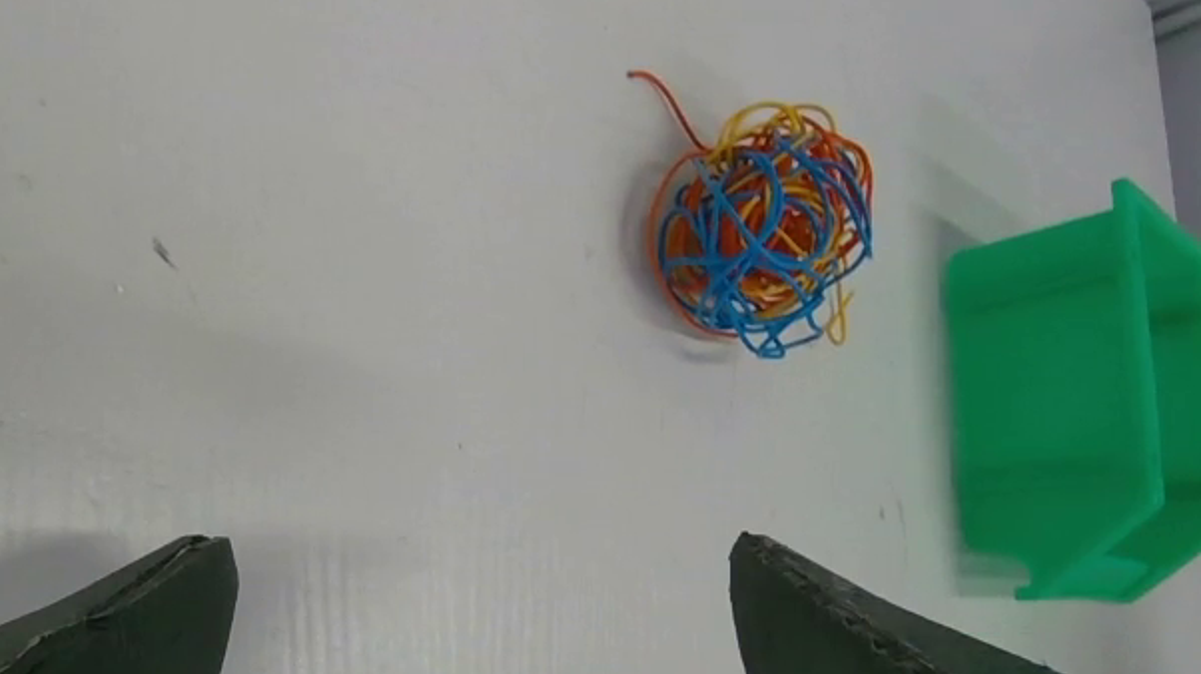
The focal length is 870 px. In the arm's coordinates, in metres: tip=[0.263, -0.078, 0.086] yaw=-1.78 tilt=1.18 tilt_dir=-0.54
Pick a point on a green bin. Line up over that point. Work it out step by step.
Green bin: at (1088, 395)
Where the gripper would land: (297, 570)
Gap right in the picture ≈ 0.338 m
Gap up in the picture ≈ 0.082 m
Picture right, in the arm's axes = (cos(yaw), sin(yaw)) = (cos(-1.78), sin(-1.78)) = (-0.208, -0.978)
Picture up, in the arm's axes = (-sin(yaw), cos(yaw)) = (0.978, -0.208)
Move = gap right × picture right + gap up × picture up = 0.338 × (-0.208, -0.978) + 0.082 × (0.978, -0.208) = (0.010, -0.348) m
Goal = tip + move = (0.263, -0.078) + (0.010, -0.348) = (0.273, -0.426) m
Distance to move = √(0.010² + (-0.348)²) = 0.348 m
Lined up to begin with (within 0.02 m)? 0.348 ≥ 0.02, so no
